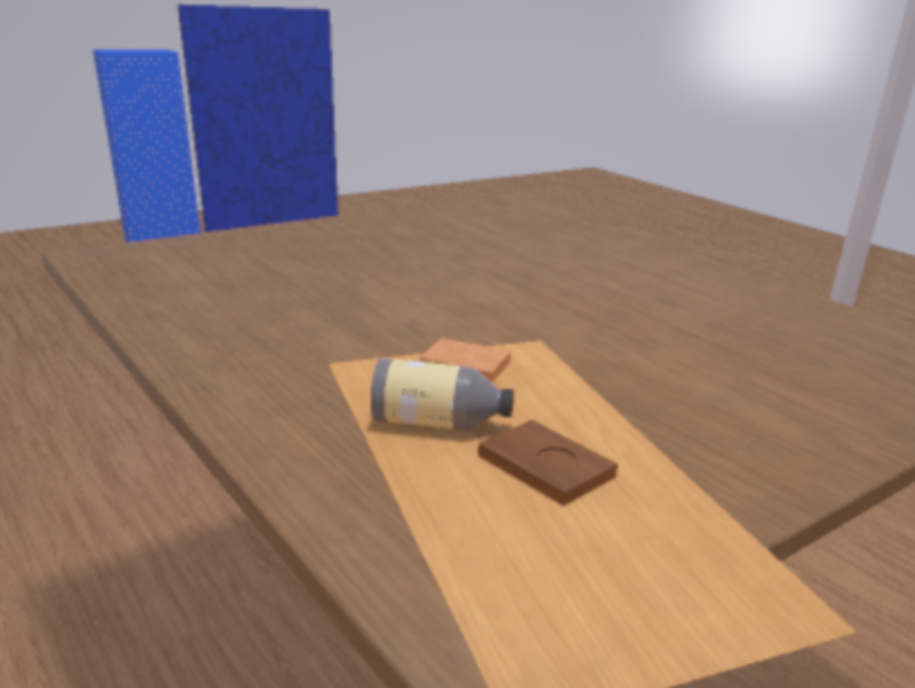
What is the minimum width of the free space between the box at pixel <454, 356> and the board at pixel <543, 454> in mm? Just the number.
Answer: 120
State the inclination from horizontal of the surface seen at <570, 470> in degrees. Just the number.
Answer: 5
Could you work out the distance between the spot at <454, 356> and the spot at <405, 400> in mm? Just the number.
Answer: 177
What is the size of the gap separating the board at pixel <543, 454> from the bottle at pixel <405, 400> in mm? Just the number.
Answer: 11
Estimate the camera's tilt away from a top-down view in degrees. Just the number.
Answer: 67
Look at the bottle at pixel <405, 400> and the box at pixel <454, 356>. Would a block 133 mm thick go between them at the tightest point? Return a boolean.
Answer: false
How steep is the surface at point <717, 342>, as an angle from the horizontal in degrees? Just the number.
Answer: 0
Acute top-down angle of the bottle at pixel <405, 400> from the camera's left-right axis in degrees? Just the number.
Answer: 10
